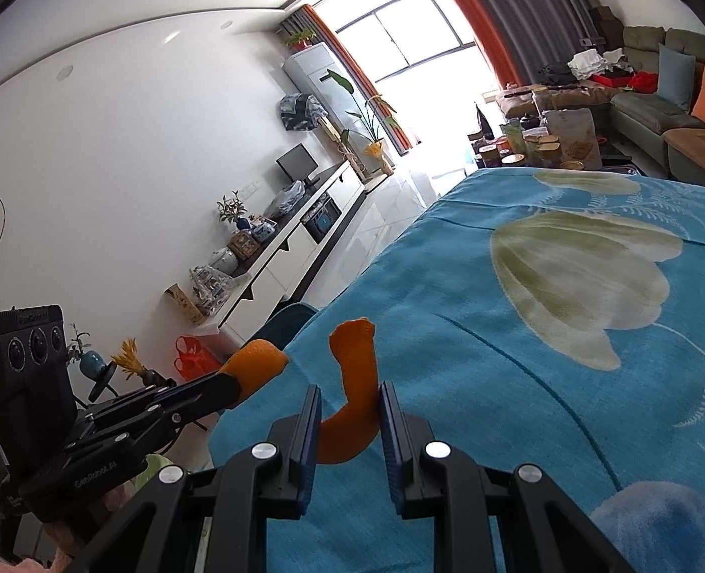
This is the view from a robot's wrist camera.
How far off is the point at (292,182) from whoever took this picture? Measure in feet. Approx. 8.0 feet.
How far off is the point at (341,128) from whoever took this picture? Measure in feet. Approx. 9.6 feet.
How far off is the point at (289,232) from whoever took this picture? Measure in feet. Approx. 6.6 feet.
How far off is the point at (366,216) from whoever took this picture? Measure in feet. Approx. 8.2 feet.
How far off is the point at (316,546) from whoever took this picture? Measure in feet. Approx. 0.4 feet.
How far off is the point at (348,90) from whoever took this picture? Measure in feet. Approx. 9.0 feet.
